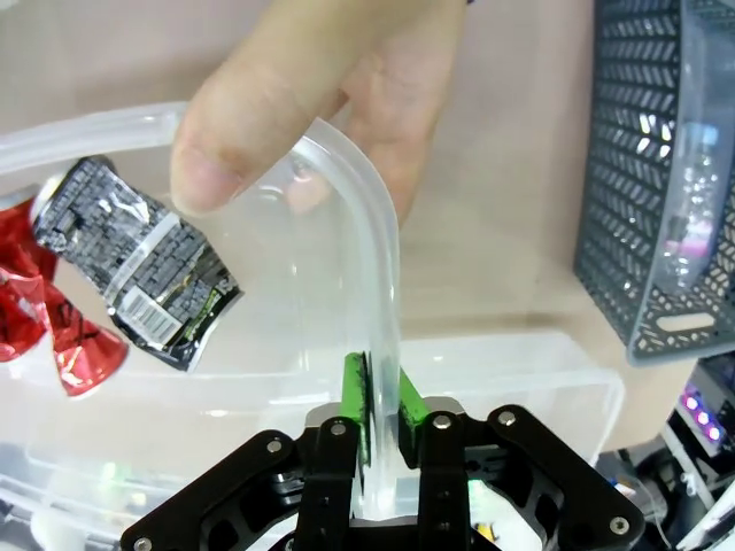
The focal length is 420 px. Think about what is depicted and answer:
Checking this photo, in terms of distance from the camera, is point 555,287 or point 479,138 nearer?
point 479,138

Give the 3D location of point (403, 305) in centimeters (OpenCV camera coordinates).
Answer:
(3.2, 2.0, 37.8)

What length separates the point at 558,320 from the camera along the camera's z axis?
1.300 feet

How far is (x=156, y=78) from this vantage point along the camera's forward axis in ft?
0.89

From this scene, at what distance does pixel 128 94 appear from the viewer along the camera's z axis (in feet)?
0.91

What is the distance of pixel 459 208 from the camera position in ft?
1.11

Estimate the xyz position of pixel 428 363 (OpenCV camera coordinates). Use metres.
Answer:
(0.054, 0.071, 0.361)

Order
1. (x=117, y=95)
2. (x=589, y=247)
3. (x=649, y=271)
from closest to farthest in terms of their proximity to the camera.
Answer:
(x=649, y=271) < (x=117, y=95) < (x=589, y=247)

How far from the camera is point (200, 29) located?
0.26 meters

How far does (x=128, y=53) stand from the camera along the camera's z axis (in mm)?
259

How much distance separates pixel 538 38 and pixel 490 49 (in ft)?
0.14

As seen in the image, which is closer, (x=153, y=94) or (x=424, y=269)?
(x=153, y=94)

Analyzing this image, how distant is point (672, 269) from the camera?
328mm

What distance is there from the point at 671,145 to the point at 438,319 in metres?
0.25

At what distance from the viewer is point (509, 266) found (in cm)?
36.5

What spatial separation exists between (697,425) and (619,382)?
2.00 meters

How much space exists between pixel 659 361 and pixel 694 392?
2060 mm

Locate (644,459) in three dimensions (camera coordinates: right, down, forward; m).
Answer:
(1.630, 1.039, 1.912)

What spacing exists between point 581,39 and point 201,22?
0.30 meters

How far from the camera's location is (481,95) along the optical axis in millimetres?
295

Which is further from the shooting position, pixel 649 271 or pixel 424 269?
pixel 424 269

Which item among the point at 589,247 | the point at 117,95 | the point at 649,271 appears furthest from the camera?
the point at 589,247

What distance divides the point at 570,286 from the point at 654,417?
317 millimetres
